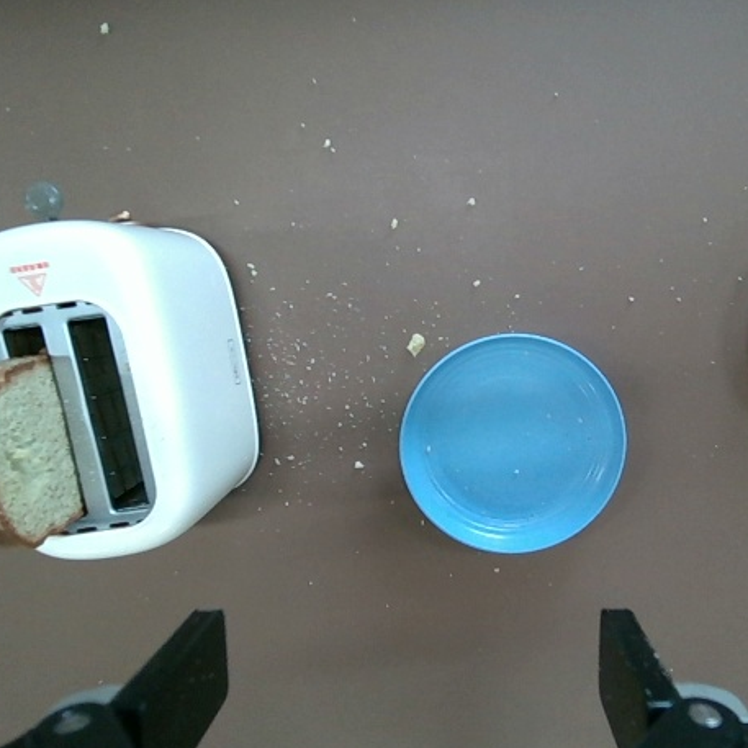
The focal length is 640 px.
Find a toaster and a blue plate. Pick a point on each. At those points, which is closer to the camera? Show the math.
Toaster: at (128, 303), depth ≈ 39.3 cm
Blue plate: at (513, 441), depth ≈ 57.2 cm
Depths: 39.3 < 57.2
Closer: toaster
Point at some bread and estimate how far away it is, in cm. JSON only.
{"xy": [12, 462], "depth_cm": 35.9}
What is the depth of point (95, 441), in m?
0.415
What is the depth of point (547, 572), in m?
0.600
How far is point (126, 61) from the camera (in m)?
0.518
